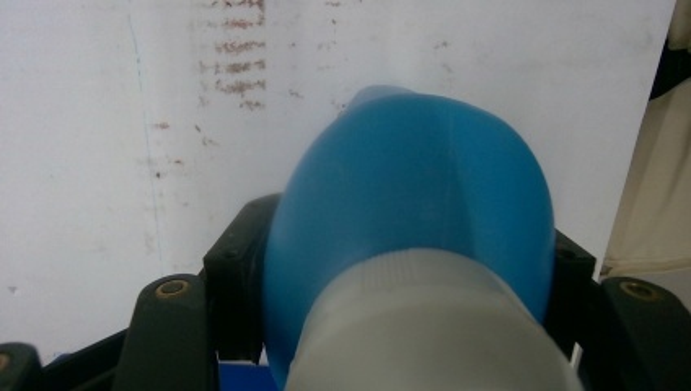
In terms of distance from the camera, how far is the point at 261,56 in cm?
21.4

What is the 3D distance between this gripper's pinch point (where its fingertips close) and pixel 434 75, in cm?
14.3

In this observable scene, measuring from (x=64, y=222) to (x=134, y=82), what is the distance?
4.31 inches

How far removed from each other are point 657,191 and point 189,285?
404 mm

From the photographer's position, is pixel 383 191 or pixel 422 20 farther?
pixel 422 20

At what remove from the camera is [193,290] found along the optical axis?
0.071 metres

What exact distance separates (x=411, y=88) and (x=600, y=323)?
18.0cm

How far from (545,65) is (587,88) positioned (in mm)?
32

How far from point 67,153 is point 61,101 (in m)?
0.032

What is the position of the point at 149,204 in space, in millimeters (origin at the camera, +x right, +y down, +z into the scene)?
(-130, 5, 233)

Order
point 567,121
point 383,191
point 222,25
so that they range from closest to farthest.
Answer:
1. point 383,191
2. point 222,25
3. point 567,121

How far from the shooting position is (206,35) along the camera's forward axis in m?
0.209

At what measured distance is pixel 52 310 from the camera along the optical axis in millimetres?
255

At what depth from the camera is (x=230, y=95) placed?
217mm

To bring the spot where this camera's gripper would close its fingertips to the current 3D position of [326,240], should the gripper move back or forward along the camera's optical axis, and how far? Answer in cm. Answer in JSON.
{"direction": "back", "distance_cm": 4.1}

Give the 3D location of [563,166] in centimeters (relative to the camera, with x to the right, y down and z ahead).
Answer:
(14.6, -2.0, 23.6)

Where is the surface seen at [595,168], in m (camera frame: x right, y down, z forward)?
(0.168, -0.019, 0.237)

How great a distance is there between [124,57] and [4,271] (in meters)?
0.178

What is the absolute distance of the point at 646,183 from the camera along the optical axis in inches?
12.72

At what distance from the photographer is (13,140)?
0.733ft

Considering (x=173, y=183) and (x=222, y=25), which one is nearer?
(x=222, y=25)

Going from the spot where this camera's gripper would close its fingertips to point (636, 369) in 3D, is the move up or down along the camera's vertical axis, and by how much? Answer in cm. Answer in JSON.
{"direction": "down", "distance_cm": 2.0}

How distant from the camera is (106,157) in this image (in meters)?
0.226

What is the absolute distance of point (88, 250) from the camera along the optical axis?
9.54 inches

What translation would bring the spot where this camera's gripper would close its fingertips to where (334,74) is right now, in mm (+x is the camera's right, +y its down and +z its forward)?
(-16, -83, 106)

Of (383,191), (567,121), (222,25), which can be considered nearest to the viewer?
(383,191)

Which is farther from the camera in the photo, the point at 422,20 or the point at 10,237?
the point at 10,237
